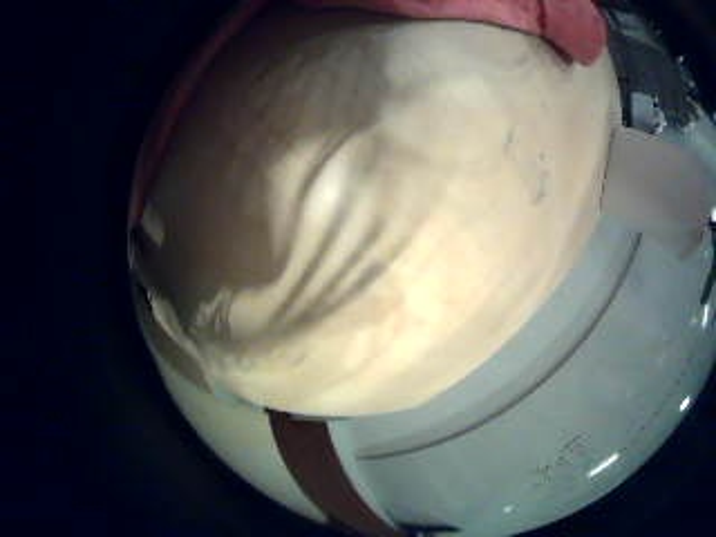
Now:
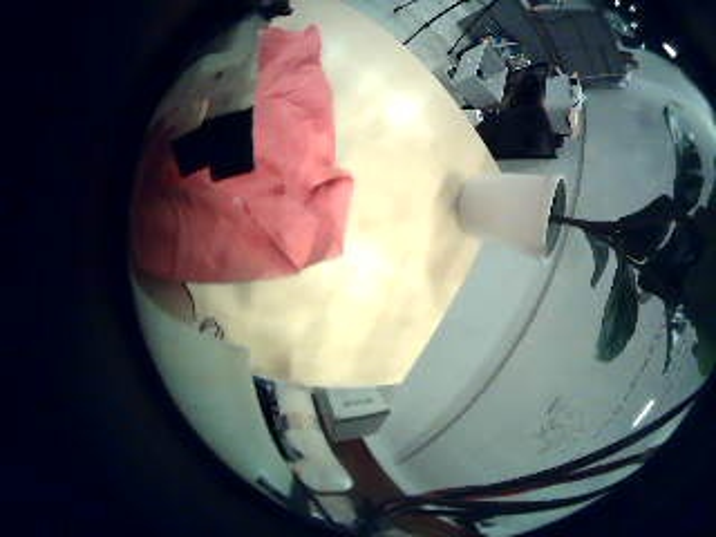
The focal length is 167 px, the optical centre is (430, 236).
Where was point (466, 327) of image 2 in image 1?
hidden
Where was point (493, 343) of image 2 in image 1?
[527, 362]
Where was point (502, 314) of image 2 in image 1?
[548, 329]
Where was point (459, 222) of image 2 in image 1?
[610, 172]
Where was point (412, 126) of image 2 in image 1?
out of view
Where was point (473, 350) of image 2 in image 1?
[499, 365]
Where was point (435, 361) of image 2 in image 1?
hidden
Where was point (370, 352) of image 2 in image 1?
[406, 382]
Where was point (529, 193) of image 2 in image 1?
out of view
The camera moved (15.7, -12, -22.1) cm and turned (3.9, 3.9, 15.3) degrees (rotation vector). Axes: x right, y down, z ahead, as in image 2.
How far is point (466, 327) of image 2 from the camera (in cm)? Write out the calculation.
Same point in image 1: hidden, so can't triangulate
Depth by eye ≈ 83.6 cm
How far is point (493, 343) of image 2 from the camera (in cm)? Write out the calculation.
Same point in image 1: (527, 362)
Lens distortion: too large to triangulate
Depth by eye ≈ 71.9 cm
